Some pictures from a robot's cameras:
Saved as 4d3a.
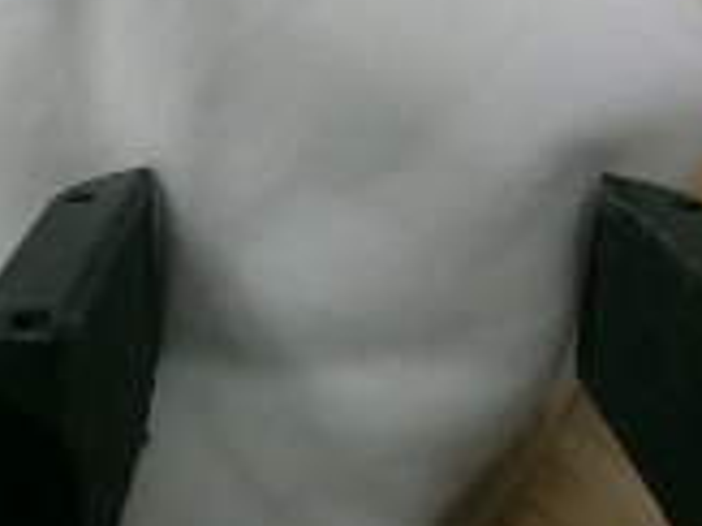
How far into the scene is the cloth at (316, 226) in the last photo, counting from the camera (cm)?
Somewhere near 9.9cm.
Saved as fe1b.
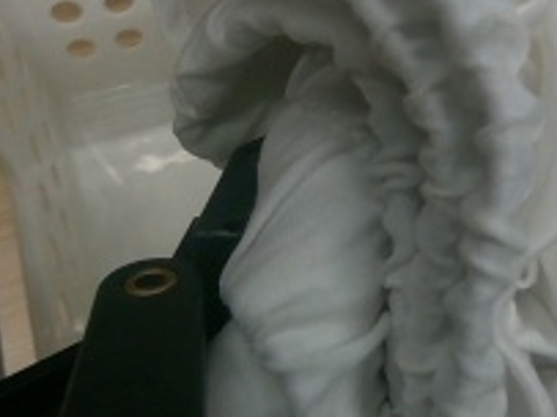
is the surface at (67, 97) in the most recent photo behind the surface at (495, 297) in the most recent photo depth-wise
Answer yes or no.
yes
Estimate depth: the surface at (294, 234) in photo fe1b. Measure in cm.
Somewhere near 7.4cm.
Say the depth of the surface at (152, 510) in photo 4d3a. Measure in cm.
It's about 9.5cm away.
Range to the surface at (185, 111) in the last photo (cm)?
Estimated at 9.7cm.
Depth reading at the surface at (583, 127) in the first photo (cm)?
10.2cm, roughly.
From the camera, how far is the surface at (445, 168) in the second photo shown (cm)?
Approximately 6.0cm.
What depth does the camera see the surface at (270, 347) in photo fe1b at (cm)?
7.0cm, roughly.
